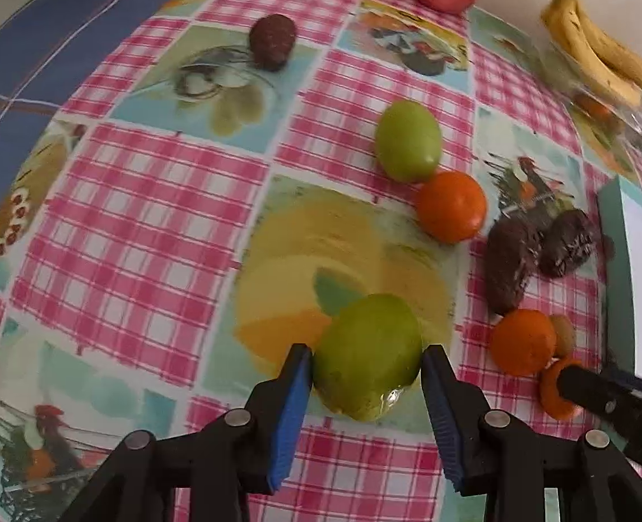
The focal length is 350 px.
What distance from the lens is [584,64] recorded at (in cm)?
22.1

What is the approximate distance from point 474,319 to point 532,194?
0.374 ft

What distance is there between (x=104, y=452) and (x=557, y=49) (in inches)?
17.79

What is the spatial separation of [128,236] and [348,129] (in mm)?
138

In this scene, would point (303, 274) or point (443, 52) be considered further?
point (443, 52)

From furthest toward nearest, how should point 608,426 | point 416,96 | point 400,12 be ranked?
1. point 400,12
2. point 416,96
3. point 608,426

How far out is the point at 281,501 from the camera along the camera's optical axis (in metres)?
0.120

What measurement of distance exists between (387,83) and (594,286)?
0.213m

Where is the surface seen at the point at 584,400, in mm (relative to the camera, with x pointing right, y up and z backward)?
(117, -65, -113)

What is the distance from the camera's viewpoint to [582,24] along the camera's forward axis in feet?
0.718

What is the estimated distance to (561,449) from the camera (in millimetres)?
57

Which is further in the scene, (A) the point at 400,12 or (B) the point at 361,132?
(A) the point at 400,12

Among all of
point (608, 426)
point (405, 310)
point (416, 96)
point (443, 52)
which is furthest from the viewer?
point (443, 52)

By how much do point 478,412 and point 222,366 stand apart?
10.5 cm

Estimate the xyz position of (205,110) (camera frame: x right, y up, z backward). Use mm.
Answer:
(-72, 90, -186)

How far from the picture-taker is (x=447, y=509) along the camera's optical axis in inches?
4.96

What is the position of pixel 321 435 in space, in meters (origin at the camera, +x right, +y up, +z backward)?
(-0.001, -0.075, -0.135)

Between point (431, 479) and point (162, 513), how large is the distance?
0.413 ft

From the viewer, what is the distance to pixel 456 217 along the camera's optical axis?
0.515 feet

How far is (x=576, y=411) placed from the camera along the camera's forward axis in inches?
5.32

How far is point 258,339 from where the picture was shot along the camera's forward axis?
0.479 ft

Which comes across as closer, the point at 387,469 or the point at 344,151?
the point at 387,469

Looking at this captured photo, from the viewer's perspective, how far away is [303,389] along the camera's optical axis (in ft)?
0.332
